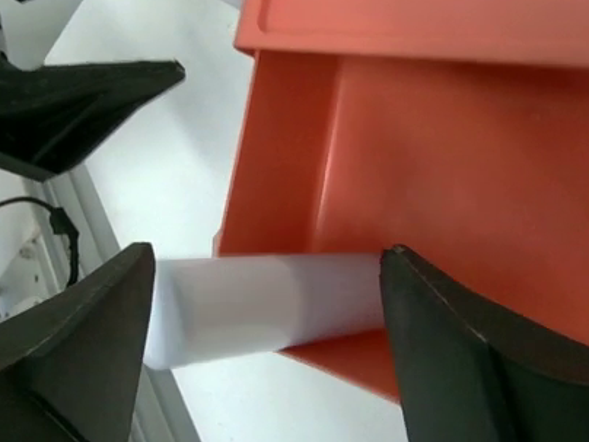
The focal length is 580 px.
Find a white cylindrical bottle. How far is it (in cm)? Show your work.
Position in the image: (260, 308)
Endpoints: (259, 256), (264, 352)
Span in the image = √((264 - 259)² + (352 - 256)²) = 96 px
Actual span ≈ 3.0 cm
Distance from the camera = focal length · actual span / span in the image = 580 · 3.0 / 96 = 18.1 cm
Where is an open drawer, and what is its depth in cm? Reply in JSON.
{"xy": [559, 194], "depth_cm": 20.4}
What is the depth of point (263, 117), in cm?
22.8
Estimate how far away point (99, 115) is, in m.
0.27
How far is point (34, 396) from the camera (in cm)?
7.4
